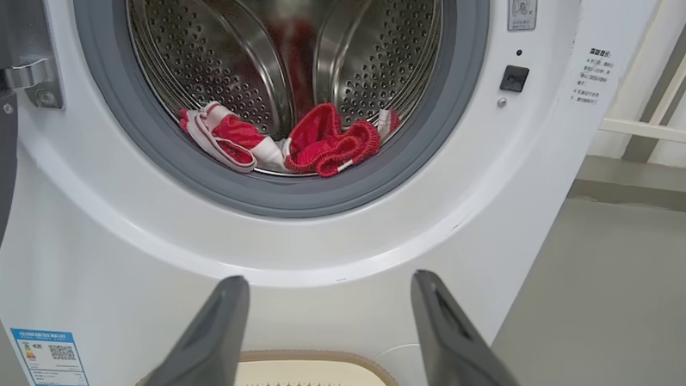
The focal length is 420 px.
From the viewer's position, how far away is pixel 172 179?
388 mm

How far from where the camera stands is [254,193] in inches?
15.97

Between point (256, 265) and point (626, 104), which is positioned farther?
point (626, 104)

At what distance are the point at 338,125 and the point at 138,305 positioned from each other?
0.948ft

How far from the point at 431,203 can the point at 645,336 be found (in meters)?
0.644

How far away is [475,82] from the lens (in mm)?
372

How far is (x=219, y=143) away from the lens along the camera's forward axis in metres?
0.436

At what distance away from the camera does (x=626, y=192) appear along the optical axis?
1.287 meters

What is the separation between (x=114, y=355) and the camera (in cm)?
46.5

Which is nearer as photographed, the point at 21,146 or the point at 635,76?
the point at 21,146

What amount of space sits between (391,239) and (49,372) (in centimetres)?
42.6

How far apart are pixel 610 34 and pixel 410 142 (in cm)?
18.5

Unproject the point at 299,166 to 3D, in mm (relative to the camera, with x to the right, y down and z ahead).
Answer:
(-48, -27, 457)

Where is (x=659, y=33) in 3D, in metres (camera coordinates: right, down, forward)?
(0.914, -0.463, 1.203)

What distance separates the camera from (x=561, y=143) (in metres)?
0.391

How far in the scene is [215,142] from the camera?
1.403 feet

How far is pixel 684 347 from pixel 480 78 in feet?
2.461

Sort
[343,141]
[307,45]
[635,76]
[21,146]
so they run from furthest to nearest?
[635,76], [307,45], [343,141], [21,146]

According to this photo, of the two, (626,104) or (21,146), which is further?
(626,104)

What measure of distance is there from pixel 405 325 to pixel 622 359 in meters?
0.482

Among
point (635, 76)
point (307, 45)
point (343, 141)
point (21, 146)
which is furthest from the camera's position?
point (635, 76)

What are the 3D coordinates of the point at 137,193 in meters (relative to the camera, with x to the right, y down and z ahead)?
(-0.192, 0.002, 0.389)

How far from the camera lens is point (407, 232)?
0.439m
